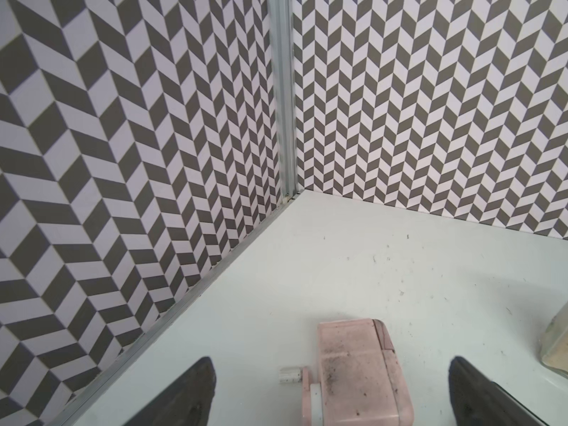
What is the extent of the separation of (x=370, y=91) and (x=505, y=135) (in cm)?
24.2

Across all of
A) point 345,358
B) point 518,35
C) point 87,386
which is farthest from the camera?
point 518,35

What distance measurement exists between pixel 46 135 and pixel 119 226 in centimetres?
9.0

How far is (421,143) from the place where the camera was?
0.426m

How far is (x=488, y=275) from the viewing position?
29.8cm

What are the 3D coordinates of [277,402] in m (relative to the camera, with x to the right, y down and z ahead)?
(-0.005, 0.155, 0.200)

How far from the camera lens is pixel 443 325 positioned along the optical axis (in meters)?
0.241

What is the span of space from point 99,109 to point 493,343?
44.3 centimetres

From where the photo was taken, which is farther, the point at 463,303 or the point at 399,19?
the point at 399,19

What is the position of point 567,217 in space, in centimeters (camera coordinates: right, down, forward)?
(51.1, 0.3, 35.0)

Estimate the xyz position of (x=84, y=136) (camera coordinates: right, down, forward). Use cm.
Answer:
(-16.7, -5.9, 24.4)

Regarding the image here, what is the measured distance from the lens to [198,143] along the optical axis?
34.7cm

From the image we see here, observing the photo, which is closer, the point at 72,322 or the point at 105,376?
the point at 72,322

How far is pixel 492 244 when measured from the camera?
1.170 ft

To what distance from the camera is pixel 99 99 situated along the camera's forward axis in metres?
0.249

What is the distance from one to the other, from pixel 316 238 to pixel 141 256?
0.796ft

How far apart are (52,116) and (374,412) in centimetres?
31.6

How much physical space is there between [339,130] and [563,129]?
37.0cm

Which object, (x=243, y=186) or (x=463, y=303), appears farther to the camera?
(x=243, y=186)

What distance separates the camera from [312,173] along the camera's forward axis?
0.566 m

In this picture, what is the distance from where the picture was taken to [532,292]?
26.3 cm

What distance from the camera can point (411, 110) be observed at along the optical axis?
416mm

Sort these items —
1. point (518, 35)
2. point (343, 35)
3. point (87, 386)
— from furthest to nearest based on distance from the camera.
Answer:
point (343, 35), point (518, 35), point (87, 386)
